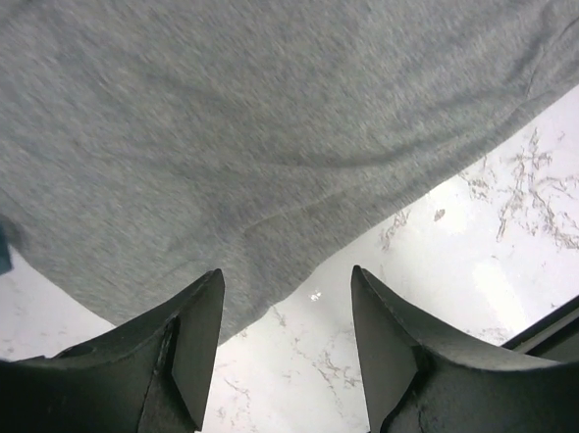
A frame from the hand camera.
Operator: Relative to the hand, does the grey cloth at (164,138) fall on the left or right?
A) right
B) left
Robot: B
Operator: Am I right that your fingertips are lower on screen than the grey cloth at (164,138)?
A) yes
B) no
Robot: A
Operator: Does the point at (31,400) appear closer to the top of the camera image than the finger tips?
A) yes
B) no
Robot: B
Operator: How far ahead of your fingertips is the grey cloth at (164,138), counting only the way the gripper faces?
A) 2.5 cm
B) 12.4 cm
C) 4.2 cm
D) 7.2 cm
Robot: B
